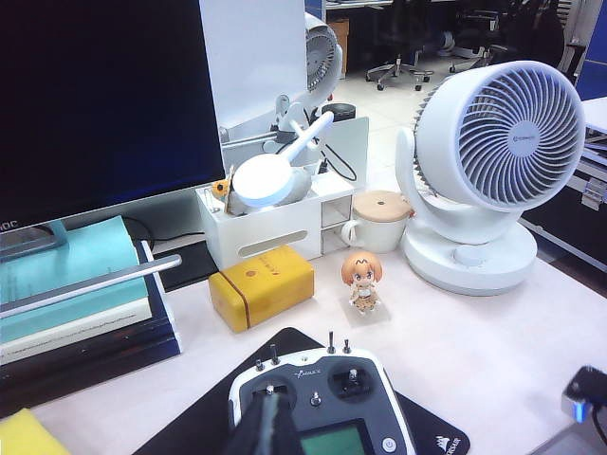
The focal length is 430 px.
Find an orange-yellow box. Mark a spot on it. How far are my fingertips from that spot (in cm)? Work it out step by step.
Where the fingertips would meet: at (269, 401), depth ≈ 9.5 cm
Orange-yellow box: at (270, 282), depth ≈ 60.7 cm
Ahead = object depth − fingertip depth = 60.7 − 9.5 = 51.2 cm
Right of the fingertips ≈ -4.8 cm
Down from the fingertips ≈ 3.7 cm
Total distance = √(ahead² + right² + down²) = √(51.2² + (-4.8)² + 3.7²) = 51.6 cm
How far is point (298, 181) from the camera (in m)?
0.666
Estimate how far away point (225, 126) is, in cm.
83.3
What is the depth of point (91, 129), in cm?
49.8
